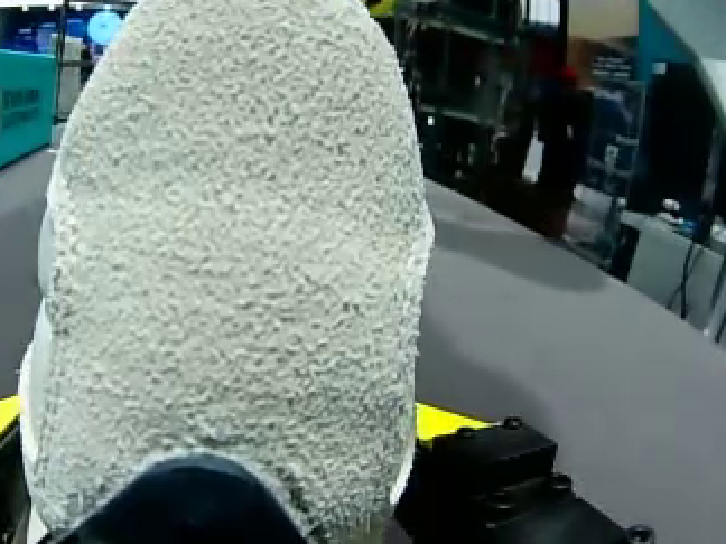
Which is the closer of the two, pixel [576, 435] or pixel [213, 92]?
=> pixel [213, 92]
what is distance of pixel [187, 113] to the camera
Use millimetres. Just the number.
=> 56
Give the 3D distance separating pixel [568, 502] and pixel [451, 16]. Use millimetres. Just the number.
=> 2833
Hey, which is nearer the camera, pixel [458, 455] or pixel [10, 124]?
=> pixel [458, 455]
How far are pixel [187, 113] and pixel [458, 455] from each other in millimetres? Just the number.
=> 67
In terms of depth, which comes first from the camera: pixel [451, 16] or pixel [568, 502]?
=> pixel [568, 502]
